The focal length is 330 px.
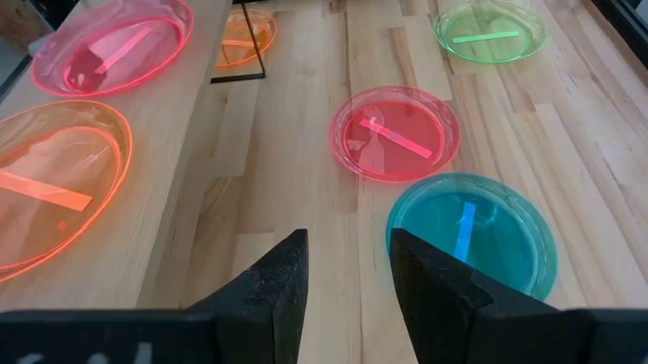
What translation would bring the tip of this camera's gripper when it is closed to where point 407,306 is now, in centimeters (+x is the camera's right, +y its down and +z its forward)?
(1.3, 1.5, -2.0)

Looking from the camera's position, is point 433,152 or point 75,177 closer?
point 75,177

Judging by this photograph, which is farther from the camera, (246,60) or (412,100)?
(246,60)

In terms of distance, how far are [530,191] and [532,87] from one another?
0.17 meters

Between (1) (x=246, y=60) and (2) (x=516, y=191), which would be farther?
(1) (x=246, y=60)

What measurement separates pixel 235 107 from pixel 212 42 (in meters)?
0.16

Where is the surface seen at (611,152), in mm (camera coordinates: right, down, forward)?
(335, -37, 374)

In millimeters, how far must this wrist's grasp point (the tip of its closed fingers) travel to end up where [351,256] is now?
240

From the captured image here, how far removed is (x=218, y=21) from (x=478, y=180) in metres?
0.33

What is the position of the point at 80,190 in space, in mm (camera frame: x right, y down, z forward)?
(-177, 5, 237)

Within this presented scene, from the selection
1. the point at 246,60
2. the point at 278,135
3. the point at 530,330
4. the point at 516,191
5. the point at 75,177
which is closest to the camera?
the point at 530,330

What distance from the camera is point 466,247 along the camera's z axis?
332 mm

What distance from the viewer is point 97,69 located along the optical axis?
31.2 centimetres

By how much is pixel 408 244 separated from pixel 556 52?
540 millimetres

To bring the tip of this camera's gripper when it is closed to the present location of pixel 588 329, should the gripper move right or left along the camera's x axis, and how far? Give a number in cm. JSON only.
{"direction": "right", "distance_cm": 2.0}

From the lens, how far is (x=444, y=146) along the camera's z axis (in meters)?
0.40

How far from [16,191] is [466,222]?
1.302 feet

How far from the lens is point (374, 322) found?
305 millimetres

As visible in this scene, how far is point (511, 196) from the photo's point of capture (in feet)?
1.16

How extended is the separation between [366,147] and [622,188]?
281 millimetres

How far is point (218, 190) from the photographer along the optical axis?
1.330 feet

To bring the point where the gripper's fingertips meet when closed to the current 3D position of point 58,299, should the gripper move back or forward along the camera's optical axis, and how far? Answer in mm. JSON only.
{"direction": "forward", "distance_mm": 85}

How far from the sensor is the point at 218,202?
15.56 inches

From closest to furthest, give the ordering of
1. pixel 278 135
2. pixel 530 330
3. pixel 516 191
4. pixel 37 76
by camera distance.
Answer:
1. pixel 530 330
2. pixel 37 76
3. pixel 516 191
4. pixel 278 135

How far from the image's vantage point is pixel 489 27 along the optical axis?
1.694 feet

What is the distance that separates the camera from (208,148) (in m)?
0.45

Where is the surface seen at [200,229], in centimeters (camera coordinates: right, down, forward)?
(-14.0, 5.2, 37.9)
